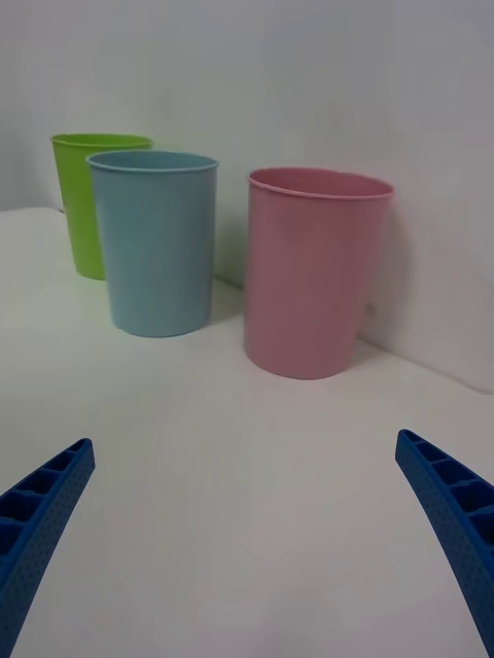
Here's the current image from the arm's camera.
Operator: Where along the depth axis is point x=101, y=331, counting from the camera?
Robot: About 22.1 inches
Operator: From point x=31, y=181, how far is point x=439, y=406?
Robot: About 45.1 inches
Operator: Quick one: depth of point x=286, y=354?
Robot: About 18.9 inches
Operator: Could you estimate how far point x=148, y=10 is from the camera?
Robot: About 24.7 inches
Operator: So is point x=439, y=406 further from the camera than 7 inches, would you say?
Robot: Yep
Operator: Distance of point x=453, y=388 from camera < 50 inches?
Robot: Yep
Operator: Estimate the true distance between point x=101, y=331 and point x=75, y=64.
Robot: About 23.5 inches
